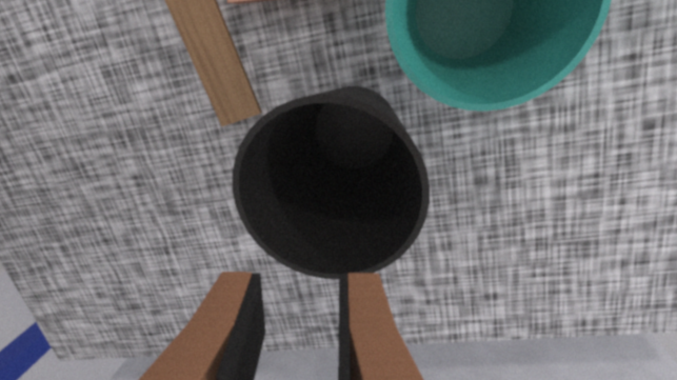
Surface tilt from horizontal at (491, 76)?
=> 81°.
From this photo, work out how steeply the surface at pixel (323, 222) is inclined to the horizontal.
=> 84°.
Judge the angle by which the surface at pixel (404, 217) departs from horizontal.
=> 83°.
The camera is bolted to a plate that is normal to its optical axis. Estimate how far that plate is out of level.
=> 24°.
